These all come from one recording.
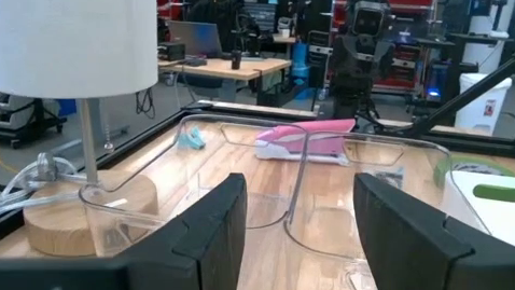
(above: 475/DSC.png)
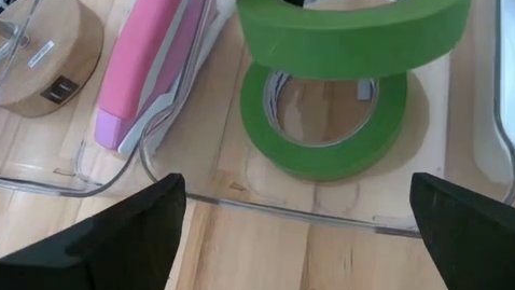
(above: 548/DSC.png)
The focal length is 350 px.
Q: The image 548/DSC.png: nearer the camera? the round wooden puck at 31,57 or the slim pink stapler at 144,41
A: the slim pink stapler
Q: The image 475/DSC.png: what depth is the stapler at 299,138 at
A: around 0.640 m
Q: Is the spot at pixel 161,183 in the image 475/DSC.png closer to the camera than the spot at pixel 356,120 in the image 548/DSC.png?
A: no
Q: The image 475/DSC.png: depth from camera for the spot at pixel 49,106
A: around 3.276 m
